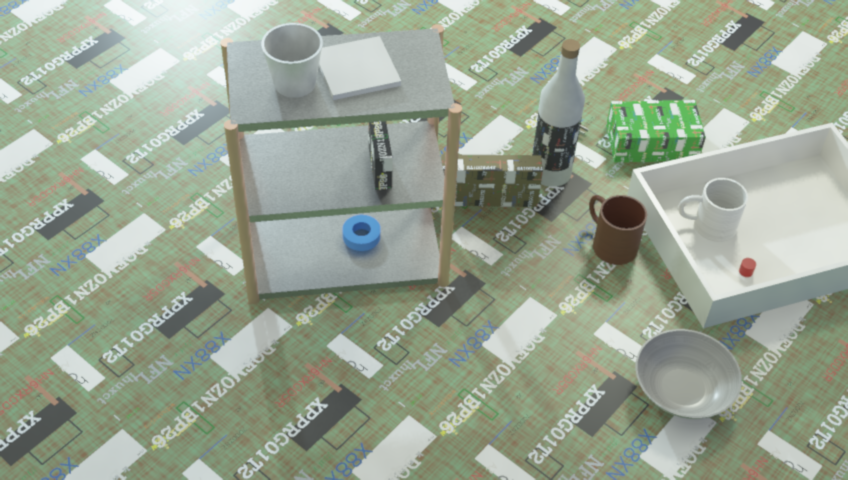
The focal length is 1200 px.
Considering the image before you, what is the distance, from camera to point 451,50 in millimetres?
2388

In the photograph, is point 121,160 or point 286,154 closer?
point 286,154

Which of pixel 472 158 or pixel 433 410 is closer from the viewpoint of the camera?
pixel 433 410

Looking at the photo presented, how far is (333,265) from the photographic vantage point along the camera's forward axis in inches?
79.00

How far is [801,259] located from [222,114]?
1082mm

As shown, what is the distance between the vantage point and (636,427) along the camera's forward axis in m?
1.840

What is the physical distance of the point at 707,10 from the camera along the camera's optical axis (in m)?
2.493

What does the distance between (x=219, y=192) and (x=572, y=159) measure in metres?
0.631

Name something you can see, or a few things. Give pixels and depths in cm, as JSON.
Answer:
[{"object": "cup", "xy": [293, 49], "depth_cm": 171.5}, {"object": "mug", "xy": [717, 209], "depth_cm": 202.5}]

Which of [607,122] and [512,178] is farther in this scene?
[607,122]

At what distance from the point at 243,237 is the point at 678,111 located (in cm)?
86.3

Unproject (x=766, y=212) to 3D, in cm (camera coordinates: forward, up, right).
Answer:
(213.0, 4.9, 61.0)

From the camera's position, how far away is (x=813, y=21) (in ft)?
8.139

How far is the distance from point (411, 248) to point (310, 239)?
173mm

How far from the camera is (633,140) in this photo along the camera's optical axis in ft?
7.084

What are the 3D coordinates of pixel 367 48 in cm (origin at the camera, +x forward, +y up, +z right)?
(176.1, 28.2, -8.3)

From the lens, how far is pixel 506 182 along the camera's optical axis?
6.808ft

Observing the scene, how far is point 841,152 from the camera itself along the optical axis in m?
2.158
